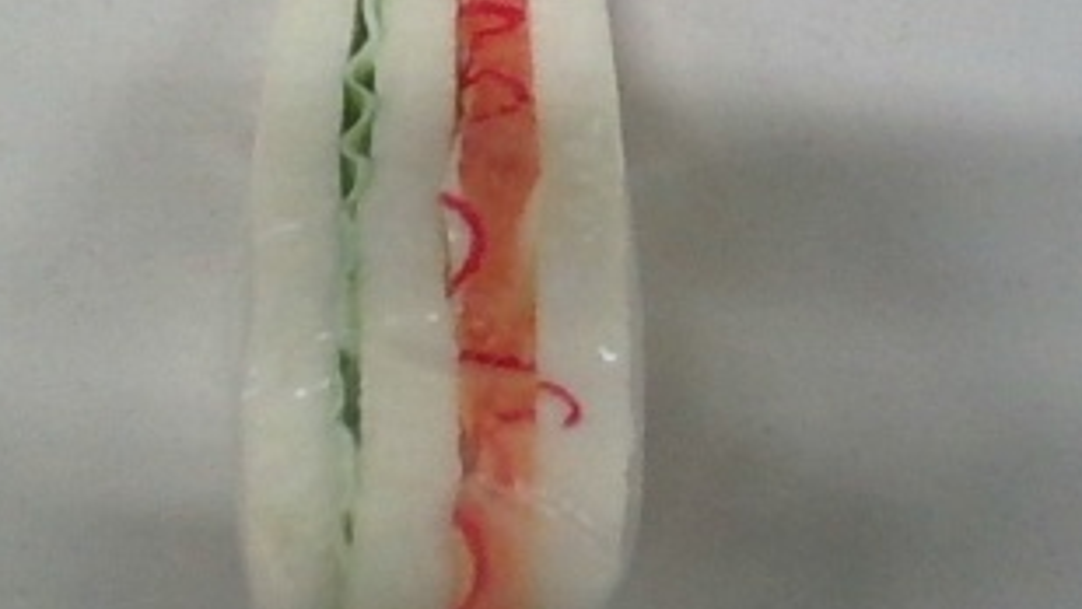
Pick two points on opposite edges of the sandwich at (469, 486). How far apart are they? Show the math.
Actual size ≈ 4.6 cm
Edges: (243, 486), (639, 486)
Size in pixels = 639 - 243 = 396 px
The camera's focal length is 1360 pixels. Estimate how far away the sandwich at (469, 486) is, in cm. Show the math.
Depth = focal length × actual size / size in pixels = 1360 × 4.6 / 396 = 15.8 cm
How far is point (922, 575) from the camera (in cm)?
25.6
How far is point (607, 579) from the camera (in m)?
0.158
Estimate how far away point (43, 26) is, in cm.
21.9
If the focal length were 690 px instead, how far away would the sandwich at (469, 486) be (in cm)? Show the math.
Depth = focal length × actual size / size in pixels = 690 × 4.6 / 396 = 8.0 cm
